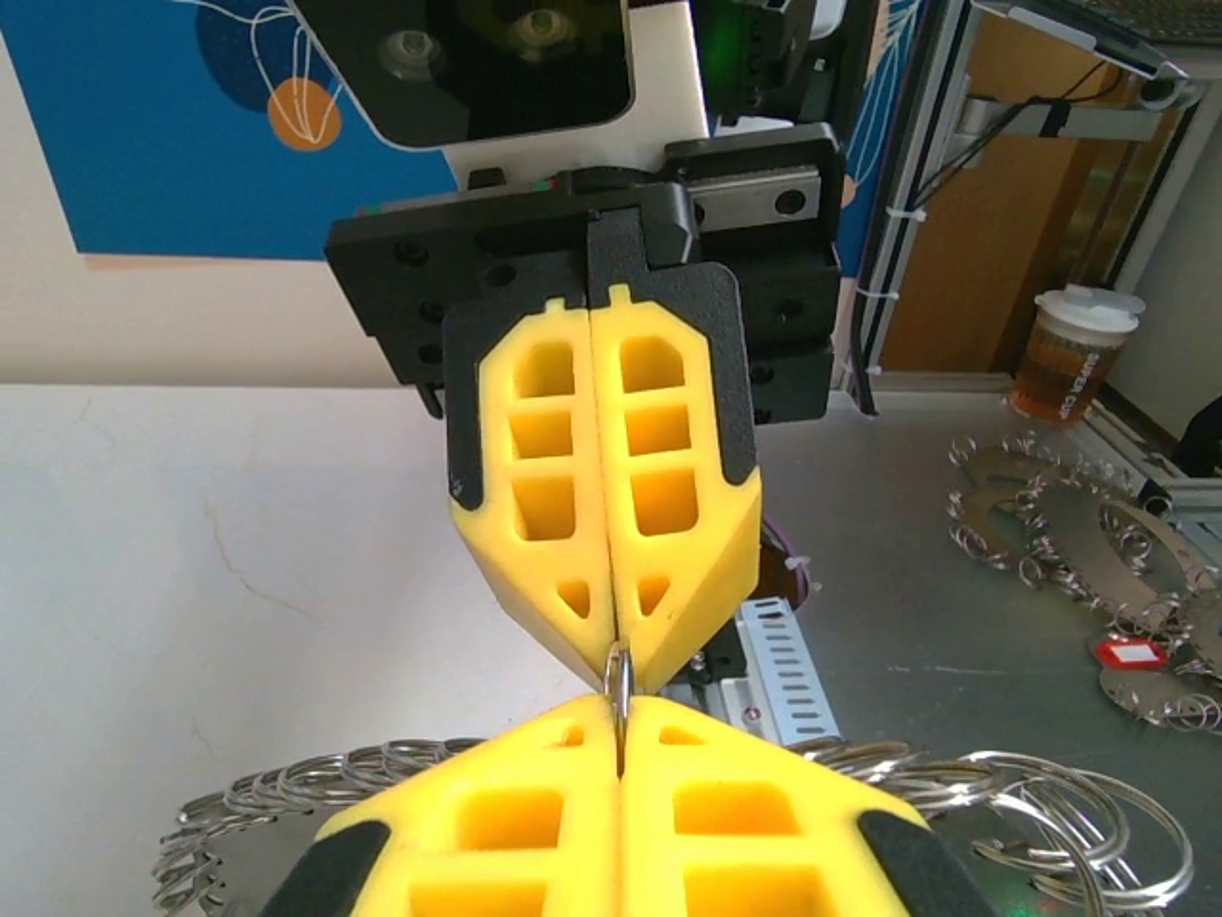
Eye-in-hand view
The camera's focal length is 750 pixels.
Q1. Sweeping your gaze down the frame from its upper edge, which would you notice first, the cup or the red tag at (1131, 654)?
A1. The cup.

Q2. If you stood behind the camera looking the way it points, which hand would be on the side of the cup: right or left?
A2. Right.

Q3. In pixel coordinates where y counts downward from the top row, which of the cup or the red tag at (1131, 654) has the smaller y value?
A3. The cup.

